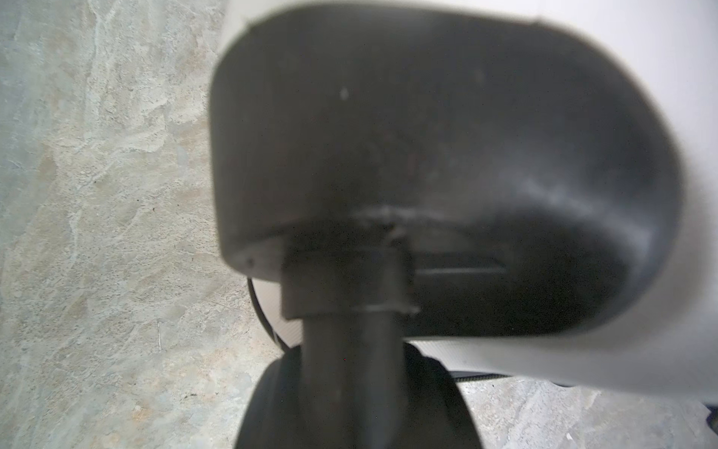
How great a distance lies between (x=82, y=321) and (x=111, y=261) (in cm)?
4.9

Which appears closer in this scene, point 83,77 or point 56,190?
point 56,190

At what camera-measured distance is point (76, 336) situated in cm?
19.2

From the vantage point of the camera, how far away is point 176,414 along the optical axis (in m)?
0.20

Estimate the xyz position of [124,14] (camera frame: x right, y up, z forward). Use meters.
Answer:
(-0.252, 0.211, 0.272)

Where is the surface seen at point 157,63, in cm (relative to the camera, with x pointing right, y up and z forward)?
(-21.3, 15.9, 26.6)

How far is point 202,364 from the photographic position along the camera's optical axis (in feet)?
0.68

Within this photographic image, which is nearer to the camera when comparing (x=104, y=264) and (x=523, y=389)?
(x=104, y=264)

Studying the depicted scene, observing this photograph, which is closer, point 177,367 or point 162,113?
point 177,367

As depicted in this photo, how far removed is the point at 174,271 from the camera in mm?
220

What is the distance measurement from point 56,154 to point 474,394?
451 mm

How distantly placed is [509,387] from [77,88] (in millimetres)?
516

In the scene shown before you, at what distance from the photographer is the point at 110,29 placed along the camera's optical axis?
264 millimetres

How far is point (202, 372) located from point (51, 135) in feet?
0.81

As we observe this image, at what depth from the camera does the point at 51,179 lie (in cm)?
21.7

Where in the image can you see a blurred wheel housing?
[428, 173]

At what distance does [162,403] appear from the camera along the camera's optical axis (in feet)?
0.64

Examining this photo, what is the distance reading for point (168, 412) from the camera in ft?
0.64
